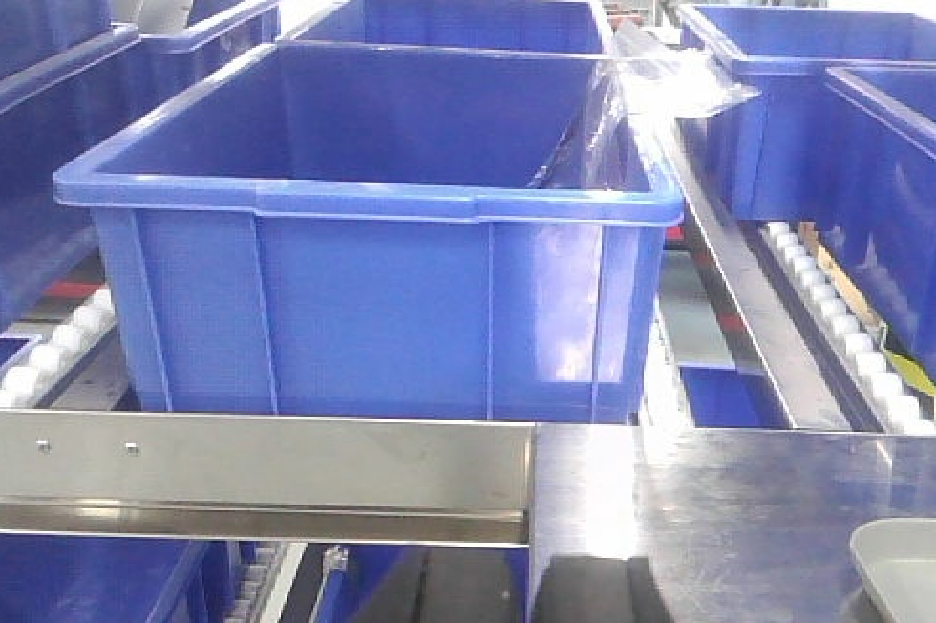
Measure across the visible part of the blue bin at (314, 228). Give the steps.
True size ≈ 31.9 cm
Edge pixels: (98, 222), (662, 239)
Size in the image = √((662 − 98)² + (239 − 222)²) = 564 px
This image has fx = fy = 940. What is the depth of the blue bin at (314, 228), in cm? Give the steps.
Distance from the camera = focal length × true size / size in the image = 940 × 31.9 / 564 = 53.2 cm
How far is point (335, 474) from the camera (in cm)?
60.6
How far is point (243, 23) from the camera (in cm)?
109.3
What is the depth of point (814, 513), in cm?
46.4
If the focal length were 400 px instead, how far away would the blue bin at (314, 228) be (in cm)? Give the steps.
Distance from the camera = focal length × true size / size in the image = 400 × 31.9 / 564 = 22.6 cm
